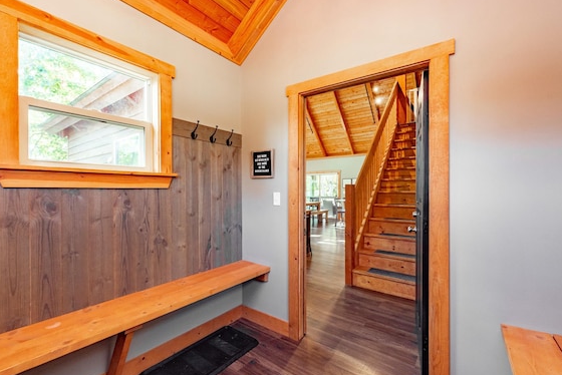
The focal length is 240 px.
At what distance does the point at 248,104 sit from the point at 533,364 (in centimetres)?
255

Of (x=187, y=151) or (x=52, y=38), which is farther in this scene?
(x=187, y=151)

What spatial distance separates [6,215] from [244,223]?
1660 millimetres

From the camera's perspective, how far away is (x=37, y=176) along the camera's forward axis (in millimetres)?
1287

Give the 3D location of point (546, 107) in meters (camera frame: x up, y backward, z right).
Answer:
(0.40, -1.29, 1.34)

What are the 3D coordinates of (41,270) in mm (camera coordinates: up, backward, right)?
(-463, -1294, -1338)

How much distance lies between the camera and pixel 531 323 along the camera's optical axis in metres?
1.31

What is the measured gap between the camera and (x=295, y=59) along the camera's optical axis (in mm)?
2141

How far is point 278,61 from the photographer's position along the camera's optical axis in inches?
88.4

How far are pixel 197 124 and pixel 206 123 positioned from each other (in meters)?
0.11

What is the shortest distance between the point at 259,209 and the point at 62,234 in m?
1.46

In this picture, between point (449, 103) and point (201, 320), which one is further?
point (201, 320)

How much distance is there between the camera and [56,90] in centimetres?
143

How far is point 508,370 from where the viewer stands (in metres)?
1.36

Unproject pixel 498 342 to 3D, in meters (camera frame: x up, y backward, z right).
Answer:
(-0.86, -1.38, 1.20)

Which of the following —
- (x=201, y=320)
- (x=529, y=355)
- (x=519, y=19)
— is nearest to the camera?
(x=529, y=355)

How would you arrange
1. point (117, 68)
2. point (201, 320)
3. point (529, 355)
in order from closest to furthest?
point (529, 355)
point (117, 68)
point (201, 320)

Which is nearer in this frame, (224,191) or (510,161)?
(510,161)

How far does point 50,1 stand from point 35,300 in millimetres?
1690

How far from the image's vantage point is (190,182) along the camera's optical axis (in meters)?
2.04

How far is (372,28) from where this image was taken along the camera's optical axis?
1.76m

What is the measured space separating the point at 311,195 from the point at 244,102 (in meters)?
9.64

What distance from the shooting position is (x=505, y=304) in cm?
137
